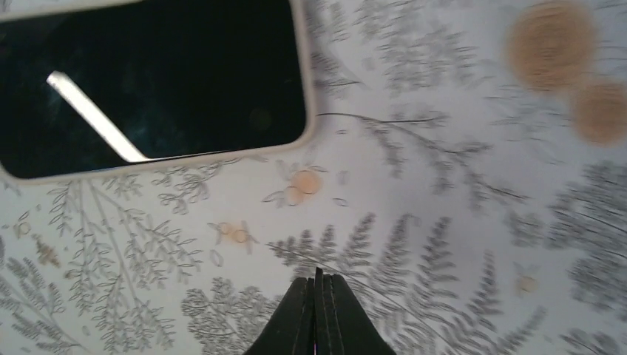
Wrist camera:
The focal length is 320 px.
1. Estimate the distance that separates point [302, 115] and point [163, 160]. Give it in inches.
2.7
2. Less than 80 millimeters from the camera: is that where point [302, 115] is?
no
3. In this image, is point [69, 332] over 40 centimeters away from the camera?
no
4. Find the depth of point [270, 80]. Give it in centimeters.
14.6
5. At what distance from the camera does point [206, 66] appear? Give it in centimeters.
14.5
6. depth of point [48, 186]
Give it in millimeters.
161
